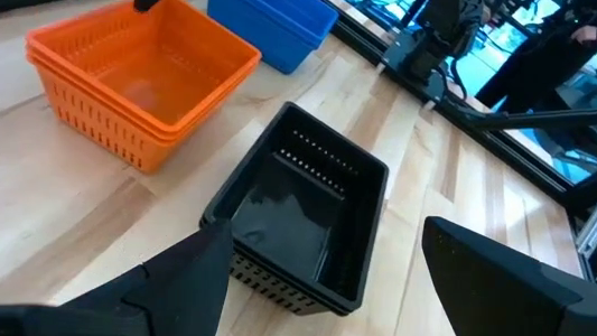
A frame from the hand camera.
Q1. distance from camera to the black baskets at pixel (302,213)?
A: 19.8 in
B: 13.0 in
A1. B

Q2. Work out how far the black baskets at pixel (302,213) is from the spot at (362,211).
A: 1.5 in
B: 2.1 in
A2. B

Q3. what is distance of the spot at (362,211) to the camera
A: 12.3 in
B: 25.7 in
A3. A

